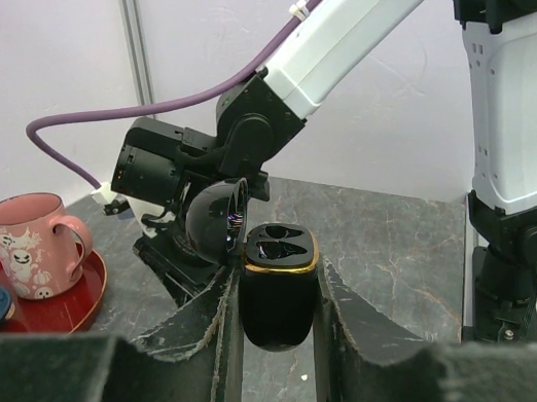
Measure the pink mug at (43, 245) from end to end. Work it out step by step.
True size ≈ 13.6 cm
Opposite edges: (23, 195), (63, 291)
Size in pixels = √((63 − 23)² + (291 − 195)²) = 104 px
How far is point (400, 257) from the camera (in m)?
0.601
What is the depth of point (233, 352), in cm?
9.1
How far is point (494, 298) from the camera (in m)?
0.485
